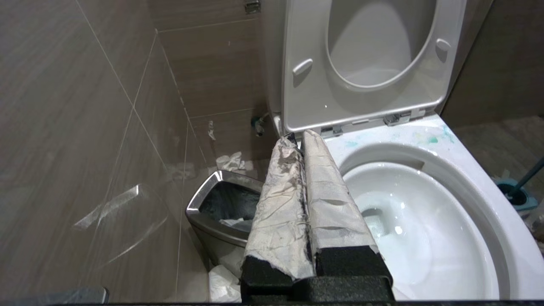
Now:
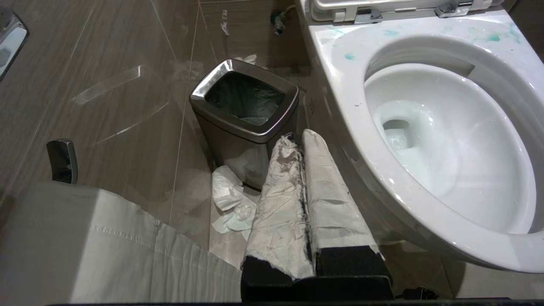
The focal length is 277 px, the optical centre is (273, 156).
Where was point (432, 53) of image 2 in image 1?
[388, 154]
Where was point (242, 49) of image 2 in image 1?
[227, 148]
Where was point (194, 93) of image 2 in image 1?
[189, 208]
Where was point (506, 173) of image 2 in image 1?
[471, 255]
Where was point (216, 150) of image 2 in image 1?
[211, 252]
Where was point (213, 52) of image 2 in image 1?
[202, 153]
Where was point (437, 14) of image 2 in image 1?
[385, 123]
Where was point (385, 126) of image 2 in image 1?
[362, 216]
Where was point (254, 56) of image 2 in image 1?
[239, 153]
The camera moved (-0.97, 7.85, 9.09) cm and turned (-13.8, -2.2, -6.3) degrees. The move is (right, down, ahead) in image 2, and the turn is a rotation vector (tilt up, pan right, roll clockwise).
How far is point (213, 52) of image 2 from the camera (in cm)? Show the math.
In image 1: (202, 153)
Lens distortion: small
Without the rotation = (202, 153) rotated by (13.8, 2.2, 6.3) degrees = (215, 78)
Parallax in y = 78 - 52 = 26 px
Pixels from centre = 78 - 156 = -78 px
Depth = (focal length * move down - pixels from centre * move ahead) / parallax = (277 * 7.85 - (-78) * 9.09) / 26 = (2174.45 - (-709.02)) / 26 = 2883.47 / 26 = 110.9 cm
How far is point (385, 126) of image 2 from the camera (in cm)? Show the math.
In image 1: (362, 216)
Lens distortion: small
Without the rotation = (362, 216) rotated by (13.8, 2.2, 6.3) degrees = (368, 159)
Parallax in y = 159 - 126 = 33 px
Pixels from centre = 159 - 156 = 3 px
Depth = (focal length * move down - pixels from centre * move ahead) / parallax = (277 * 7.85 - 3 * 9.09) / 33 = (2174.45 - 27.27) / 33 = 2147.18 / 33 = 65.1 cm
